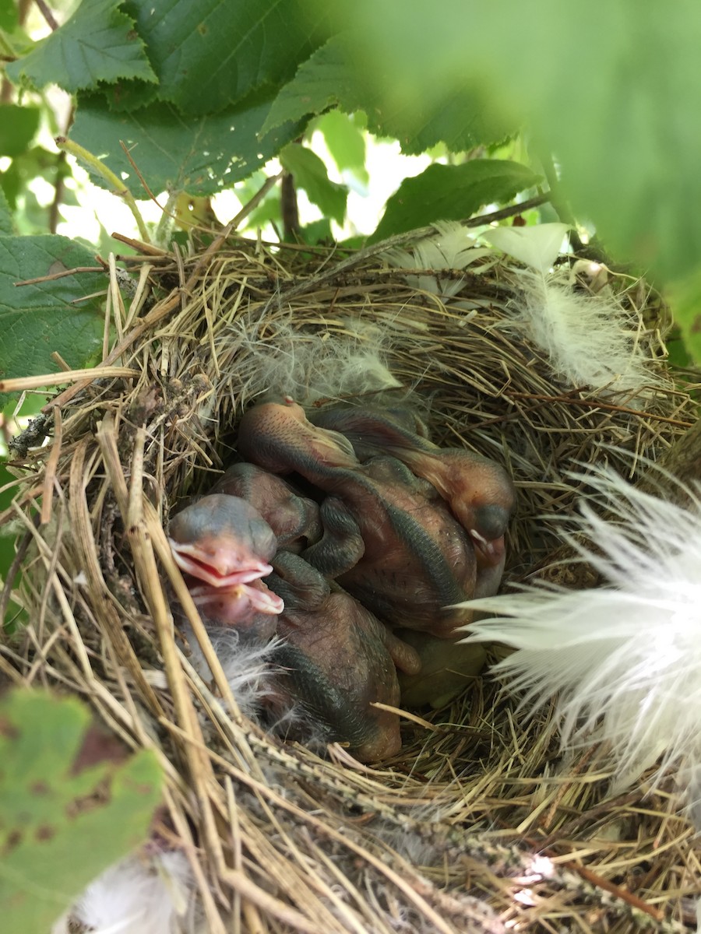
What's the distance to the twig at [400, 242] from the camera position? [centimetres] 17.9
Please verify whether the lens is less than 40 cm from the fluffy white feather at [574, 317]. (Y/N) Y
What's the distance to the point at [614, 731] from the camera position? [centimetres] 13.3
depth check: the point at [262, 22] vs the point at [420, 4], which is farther point at [262, 22]
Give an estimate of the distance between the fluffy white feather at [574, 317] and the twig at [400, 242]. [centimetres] 3.6
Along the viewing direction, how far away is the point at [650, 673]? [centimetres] 12.8
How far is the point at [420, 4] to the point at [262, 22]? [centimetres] 7.7
